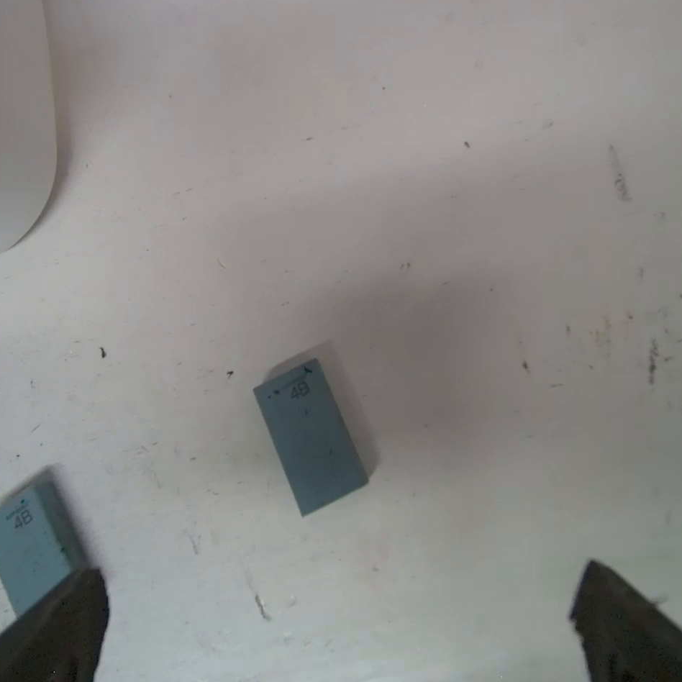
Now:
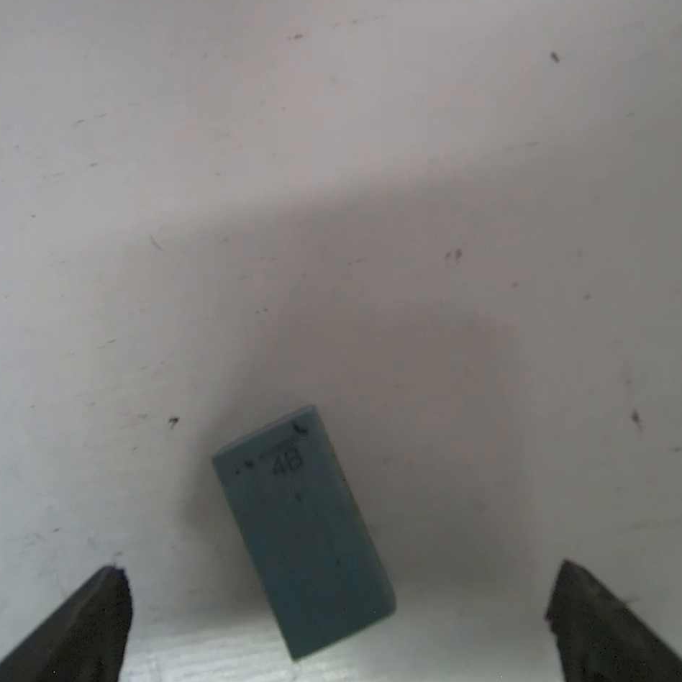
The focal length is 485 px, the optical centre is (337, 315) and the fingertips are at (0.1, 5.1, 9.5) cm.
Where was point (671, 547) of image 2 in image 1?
[553, 450]
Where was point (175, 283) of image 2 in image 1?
[232, 288]
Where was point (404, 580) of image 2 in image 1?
[374, 464]
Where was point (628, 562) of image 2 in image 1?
[525, 461]
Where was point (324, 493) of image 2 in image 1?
[322, 410]
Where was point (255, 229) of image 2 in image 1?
[281, 253]
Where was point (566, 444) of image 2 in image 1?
[481, 382]
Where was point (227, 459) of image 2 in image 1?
[263, 389]
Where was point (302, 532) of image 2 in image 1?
[309, 433]
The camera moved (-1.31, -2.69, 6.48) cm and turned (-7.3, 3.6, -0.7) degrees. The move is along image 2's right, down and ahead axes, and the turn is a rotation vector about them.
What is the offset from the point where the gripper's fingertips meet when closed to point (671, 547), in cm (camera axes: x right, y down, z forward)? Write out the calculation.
Same point in image 1: (553, 450)
Lens distortion: small
Corrected for the turn = (553, 450) rotated by (7.3, -3.6, 0.7) degrees = (511, 385)
Disparity in y = 385 − 547 = -162 px
Pixels from centre = 385 − 315 = 70 px
Depth = (focal length × move down − pixels from centre × move ahead) / disparity = (485 × (-2.69) − 70 × 6.48) / (-162) = (-1304.65 − 453.6) / (-162) = -1758.25 / (-162) = 10.9 cm
Right of the camera ≈ 7.5 cm
Down from the camera ≈ 4.8 cm
From the fingertips = (right, down, depth) − fingertips = (7.5, 4.8, 10.9) − (0.1, 5.1, 9.5) = (7.4, -0.3, 1.4) cm
Between the fingers? no
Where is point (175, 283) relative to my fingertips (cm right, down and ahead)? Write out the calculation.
Same point in image 1: (232, 288)
Lens distortion: small
Corrected for the turn = (232, 288) rotated by (7.3, -3.6, 0.7) degrees = (198, 223)
Disparity in y = 223 − 283 = -60 px
Pixels from centre = 223 − 315 = -92 px
Depth = (focal length × move down − pixels from centre × move ahead) / disparity = (485 × (-2.69) − (-92) × 6.48) / (-60) = (-1304.65 − (-596.16)) / (-60) = -708.49 / (-60) = 11.8 cm
Right of the camera = (x − centre x) × depth / focal length = (175 − 337) × 11.8 / 485 = -3.9 cm
Down from the camera = (y − centre y) × depth / focal length = (283 − 315) × 11.8 / 485 = -0.8 cm
From the fingertips = (right, down, depth) − fingertips = (-3.9, -0.8, 11.8) − (0.1, 5.1, 9.5) = (-4.0, -5.9, 2.3) cm
Between the fingers? no
